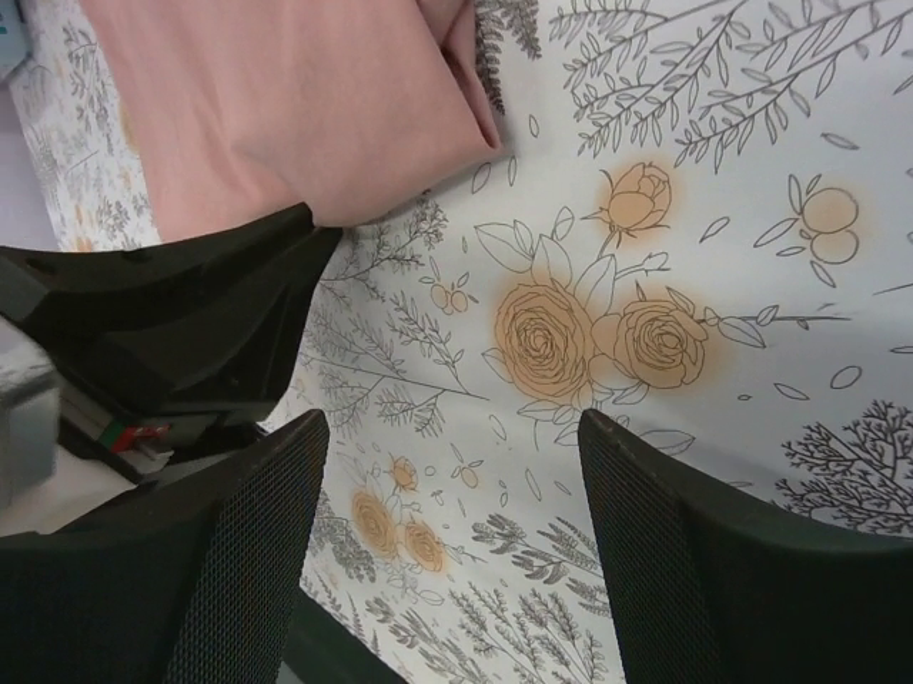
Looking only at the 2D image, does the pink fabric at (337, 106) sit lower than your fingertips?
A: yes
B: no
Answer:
B: no
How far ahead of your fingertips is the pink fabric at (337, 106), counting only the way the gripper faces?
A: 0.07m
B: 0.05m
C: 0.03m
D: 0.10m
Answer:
D: 0.10m
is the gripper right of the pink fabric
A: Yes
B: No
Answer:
A: Yes
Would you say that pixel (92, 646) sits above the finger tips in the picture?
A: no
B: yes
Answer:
A: no
